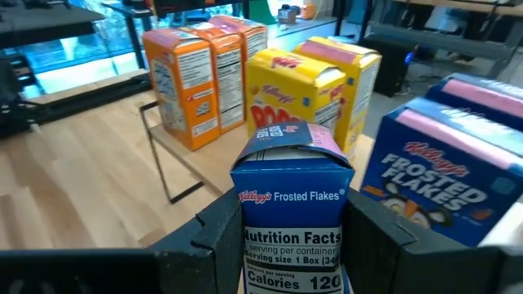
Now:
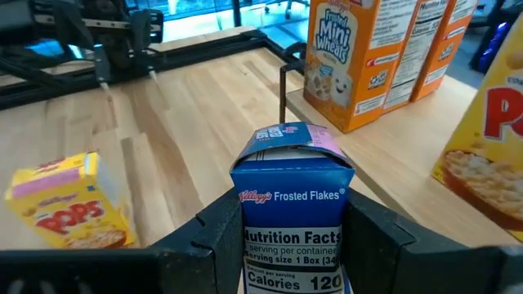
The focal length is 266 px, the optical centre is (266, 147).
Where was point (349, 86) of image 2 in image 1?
[183, 116]
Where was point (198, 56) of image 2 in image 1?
[87, 104]
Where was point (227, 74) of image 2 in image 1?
[119, 117]
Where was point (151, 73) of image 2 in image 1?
[33, 126]
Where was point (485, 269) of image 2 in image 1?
on the gripper
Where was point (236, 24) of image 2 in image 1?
[140, 67]
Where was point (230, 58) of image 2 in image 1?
[121, 102]
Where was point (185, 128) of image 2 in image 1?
[75, 174]
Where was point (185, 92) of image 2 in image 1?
[74, 140]
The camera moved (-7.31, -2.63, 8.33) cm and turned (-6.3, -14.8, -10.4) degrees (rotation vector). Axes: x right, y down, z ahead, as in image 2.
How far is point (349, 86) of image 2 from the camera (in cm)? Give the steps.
In image 1: (183, 116)
Lens distortion: small
Without the rotation = (183, 116) rotated by (6.3, 14.8, 10.4) degrees = (262, 80)
Parallax in x = 262 − 349 = -87 px
Pixels from centre = 262 − 266 = -4 px
Depth = (focal length × move right − pixels from centre × move ahead) / parallax = (266 × (-7.31) − (-4) × 8.33) / (-87) = (-1944.46 − (-33.32)) / (-87) = -1911.14 / (-87) = 22.0 cm
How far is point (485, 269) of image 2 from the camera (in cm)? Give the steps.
In image 1: it moves with the camera, so can't triangulate
Depth by eye ≈ 3.7 cm
